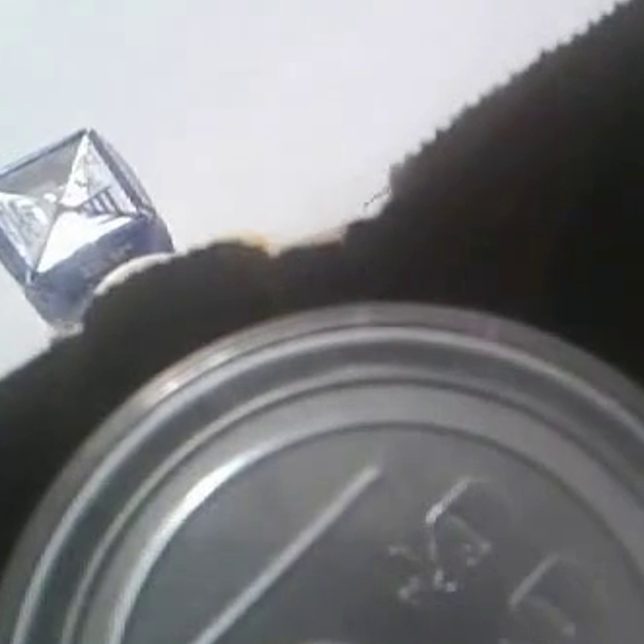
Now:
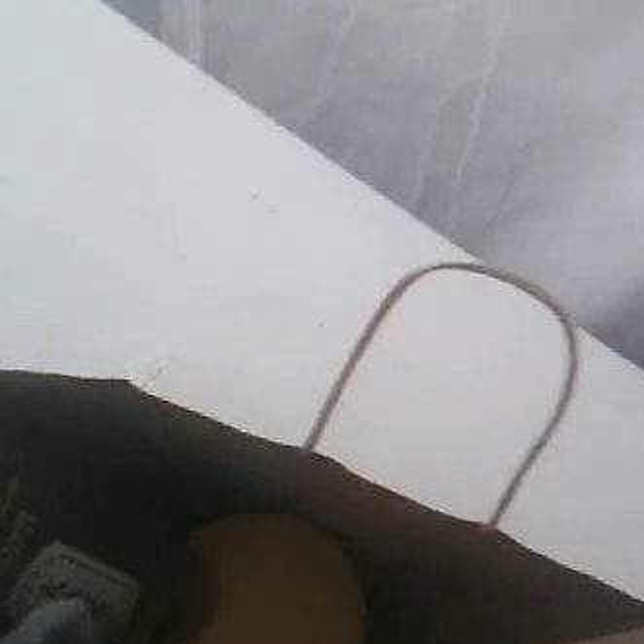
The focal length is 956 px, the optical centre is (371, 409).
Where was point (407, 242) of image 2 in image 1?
out of view
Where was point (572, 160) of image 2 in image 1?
out of view
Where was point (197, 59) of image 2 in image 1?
out of view
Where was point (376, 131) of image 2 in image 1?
out of view
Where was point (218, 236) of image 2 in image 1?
out of view
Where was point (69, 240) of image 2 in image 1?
out of view
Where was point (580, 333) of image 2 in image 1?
out of view
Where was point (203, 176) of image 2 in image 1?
out of view
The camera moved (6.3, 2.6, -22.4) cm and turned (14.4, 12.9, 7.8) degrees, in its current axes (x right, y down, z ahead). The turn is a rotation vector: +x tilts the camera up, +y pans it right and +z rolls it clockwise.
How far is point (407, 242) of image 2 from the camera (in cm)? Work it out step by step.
Match in image 1: out of view, so can't triangulate
Depth by eye ≈ 76.5 cm
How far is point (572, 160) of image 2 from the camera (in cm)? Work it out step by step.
Match in image 1: out of view, so can't triangulate
Depth by eye ≈ 74.9 cm
